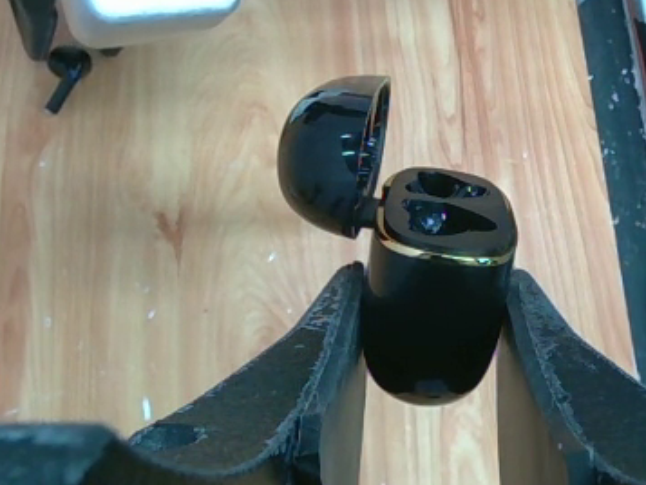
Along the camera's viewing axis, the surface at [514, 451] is 11 centimeters out.
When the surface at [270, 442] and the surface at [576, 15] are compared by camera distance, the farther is the surface at [576, 15].
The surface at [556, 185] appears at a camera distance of 36 centimeters.
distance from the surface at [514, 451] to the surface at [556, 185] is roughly 28 centimeters
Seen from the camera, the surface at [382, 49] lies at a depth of 38 centimeters.
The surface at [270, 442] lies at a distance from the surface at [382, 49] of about 33 centimeters.
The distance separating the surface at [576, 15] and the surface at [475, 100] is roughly 8 centimeters.
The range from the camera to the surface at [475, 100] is 38 centimeters.
